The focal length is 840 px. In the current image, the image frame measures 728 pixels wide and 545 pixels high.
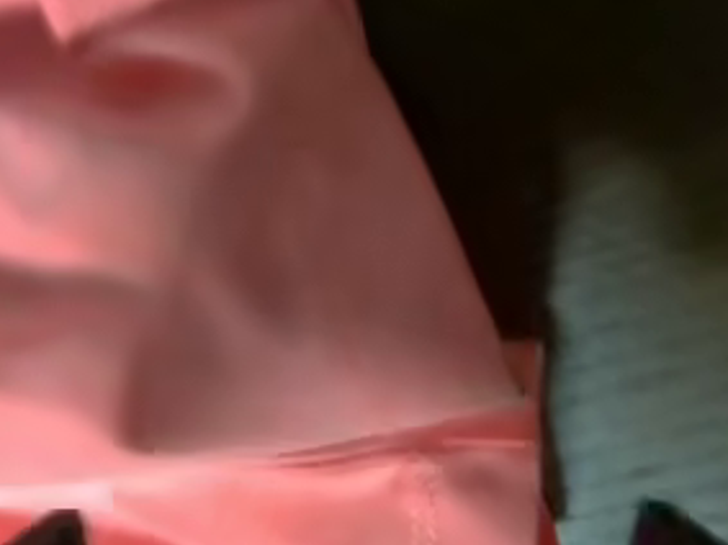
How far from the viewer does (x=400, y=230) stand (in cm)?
12.5

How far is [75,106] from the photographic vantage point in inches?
5.01

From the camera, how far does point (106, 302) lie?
0.137m

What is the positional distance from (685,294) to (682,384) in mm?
15

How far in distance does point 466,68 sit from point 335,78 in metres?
0.020

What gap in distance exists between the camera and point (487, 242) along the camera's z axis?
0.132m

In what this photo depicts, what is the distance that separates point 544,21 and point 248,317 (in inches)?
2.46

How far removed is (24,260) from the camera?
0.138 metres

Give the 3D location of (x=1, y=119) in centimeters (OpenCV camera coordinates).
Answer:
(-5.7, -2.4, 13.0)

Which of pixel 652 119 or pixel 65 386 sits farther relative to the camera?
pixel 65 386

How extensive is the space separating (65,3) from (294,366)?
6.5 cm

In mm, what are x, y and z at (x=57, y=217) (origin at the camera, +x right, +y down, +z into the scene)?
(-49, -9, 134)

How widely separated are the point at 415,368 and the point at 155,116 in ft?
0.180

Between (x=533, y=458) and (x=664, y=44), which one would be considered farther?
(x=533, y=458)

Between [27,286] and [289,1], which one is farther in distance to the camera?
[27,286]

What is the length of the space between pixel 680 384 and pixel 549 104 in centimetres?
4.9

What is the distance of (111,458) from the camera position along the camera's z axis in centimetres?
14.3

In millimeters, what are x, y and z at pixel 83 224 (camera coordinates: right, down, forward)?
(-45, -8, 133)

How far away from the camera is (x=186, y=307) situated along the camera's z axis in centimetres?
13.3

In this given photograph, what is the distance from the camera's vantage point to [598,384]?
5.33 inches

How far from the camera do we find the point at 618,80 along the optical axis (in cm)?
11.9
